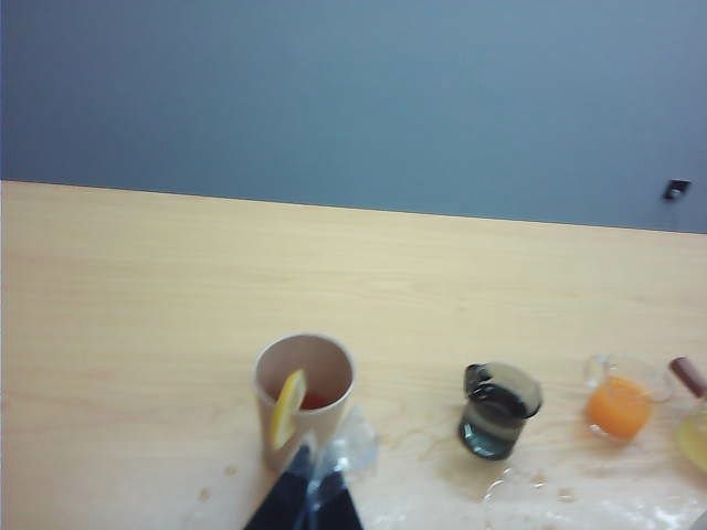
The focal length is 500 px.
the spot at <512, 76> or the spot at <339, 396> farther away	spot at <512, 76>
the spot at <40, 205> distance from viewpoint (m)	0.65
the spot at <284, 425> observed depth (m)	0.31
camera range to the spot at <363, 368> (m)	0.49
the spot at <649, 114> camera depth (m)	1.09
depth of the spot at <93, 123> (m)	0.96
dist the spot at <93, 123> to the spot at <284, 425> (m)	0.88
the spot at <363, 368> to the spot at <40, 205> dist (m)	0.48
